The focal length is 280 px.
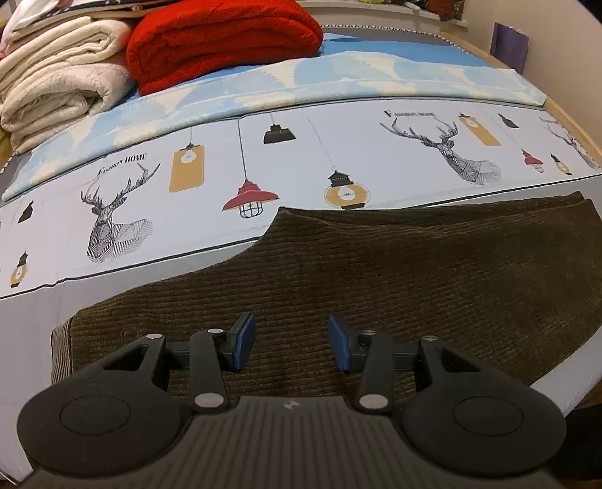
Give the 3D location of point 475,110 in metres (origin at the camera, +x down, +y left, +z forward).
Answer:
(-0.356, -0.460, 0.527)

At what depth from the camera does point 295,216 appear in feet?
1.00

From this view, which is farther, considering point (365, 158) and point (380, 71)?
point (380, 71)

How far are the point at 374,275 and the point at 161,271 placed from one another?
0.829 ft

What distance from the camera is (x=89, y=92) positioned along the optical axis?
538 millimetres

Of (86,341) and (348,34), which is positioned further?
(348,34)

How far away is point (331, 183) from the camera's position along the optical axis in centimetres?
39.2

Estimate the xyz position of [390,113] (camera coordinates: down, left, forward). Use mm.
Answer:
(-286, -200, 503)

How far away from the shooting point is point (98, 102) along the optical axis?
57.2 cm

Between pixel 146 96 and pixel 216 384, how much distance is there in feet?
2.75

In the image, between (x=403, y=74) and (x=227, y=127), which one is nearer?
(x=227, y=127)

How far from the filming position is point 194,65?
24.48 inches

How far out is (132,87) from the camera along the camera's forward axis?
2.103 feet

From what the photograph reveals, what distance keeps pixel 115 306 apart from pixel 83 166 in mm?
448

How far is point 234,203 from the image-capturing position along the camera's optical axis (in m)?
0.38

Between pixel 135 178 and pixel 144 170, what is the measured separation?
2.2 cm

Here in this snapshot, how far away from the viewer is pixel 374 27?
964mm

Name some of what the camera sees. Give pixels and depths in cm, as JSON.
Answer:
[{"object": "printed sheet", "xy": [301, 161], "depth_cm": 42.3}, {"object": "folded red blanket", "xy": [222, 41], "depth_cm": 57.9}]
